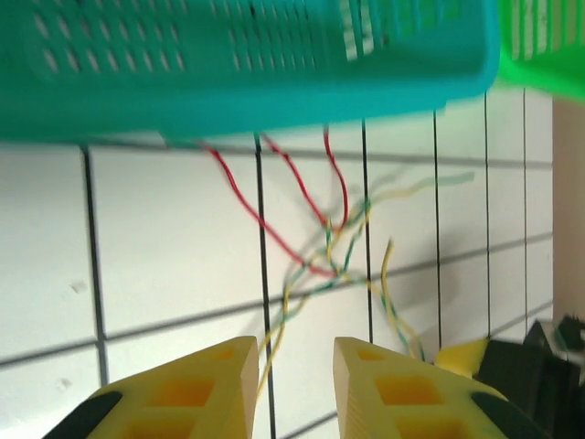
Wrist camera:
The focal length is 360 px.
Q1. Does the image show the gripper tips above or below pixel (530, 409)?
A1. above

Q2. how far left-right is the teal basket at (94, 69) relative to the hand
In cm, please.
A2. left by 10.0

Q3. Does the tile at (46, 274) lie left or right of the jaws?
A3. left

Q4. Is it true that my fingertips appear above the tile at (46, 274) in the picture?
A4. no

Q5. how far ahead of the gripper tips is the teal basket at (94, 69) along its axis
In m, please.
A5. 0.124

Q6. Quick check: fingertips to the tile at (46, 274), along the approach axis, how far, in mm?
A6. 72

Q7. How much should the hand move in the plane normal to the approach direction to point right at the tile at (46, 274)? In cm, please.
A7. left by 11.8, down by 2.6

